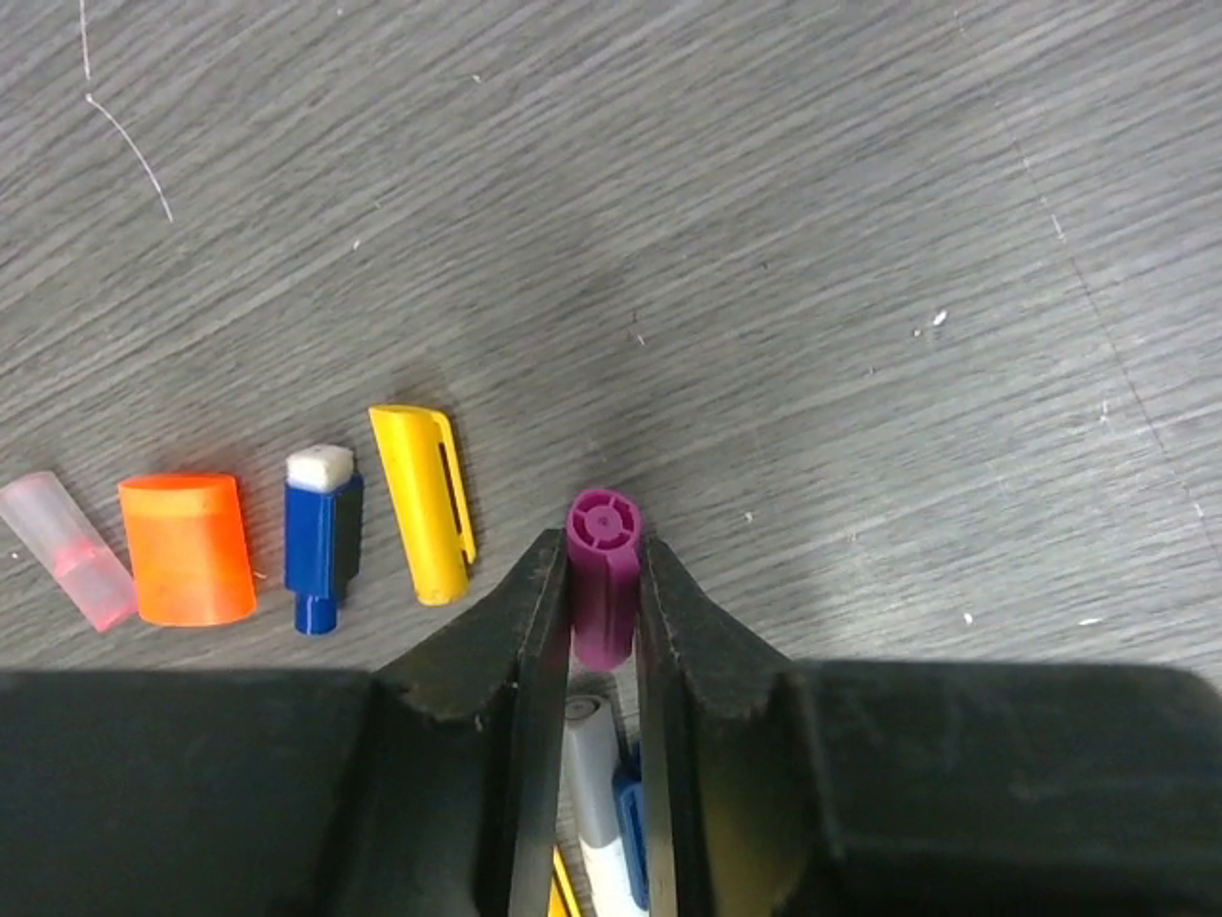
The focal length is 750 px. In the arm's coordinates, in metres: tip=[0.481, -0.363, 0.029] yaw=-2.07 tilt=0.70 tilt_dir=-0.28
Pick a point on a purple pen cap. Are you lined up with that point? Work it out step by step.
Purple pen cap: at (604, 583)
Where the gripper would land if it went straight down: (600, 546)
Offset right in the image ≈ 0.005 m
Offset up in the image ≈ 0.001 m
Image right, in the arm's axes = (cos(yaw), sin(yaw)) = (cos(-2.07), sin(-2.07)) = (-0.479, -0.878)
Image up, in the arm's axes = (-sin(yaw), cos(yaw)) = (0.878, -0.479)
Move = offset right × image right + offset up × image up = 0.005 × (-0.479, -0.878) + 0.001 × (0.878, -0.479) = (-0.002, -0.005) m
Goal = tip + move = (0.481, -0.363) + (-0.002, -0.005) = (0.479, -0.368) m
Length of the move = √((-0.002)² + (-0.005)²) = 0.005 m
Lined up (within 0.02 m)? 0.005 < 0.02, so yes
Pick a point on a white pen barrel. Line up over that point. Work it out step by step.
White pen barrel: at (596, 793)
Where the gripper would land if it went straight down: (600, 546)
Offset right in the image ≈ 0.000 m
Offset up in the image ≈ -0.055 m
Image right, in the arm's axes = (cos(yaw), sin(yaw)) = (cos(-2.07), sin(-2.07)) = (-0.479, -0.878)
Image up, in the arm's axes = (-sin(yaw), cos(yaw)) = (0.878, -0.479)
Move = offset right × image right + offset up × image up = 0.000 × (-0.479, -0.878) + (-0.055) × (0.878, -0.479) = (-0.048, 0.026) m
Goal = tip + move = (0.481, -0.363) + (-0.048, 0.026) = (0.433, -0.337) m
Length of the move = √((-0.048)² + 0.026²) = 0.055 m
Lined up before the move (within 0.02 m)? 0.055 ≥ 0.02, so no
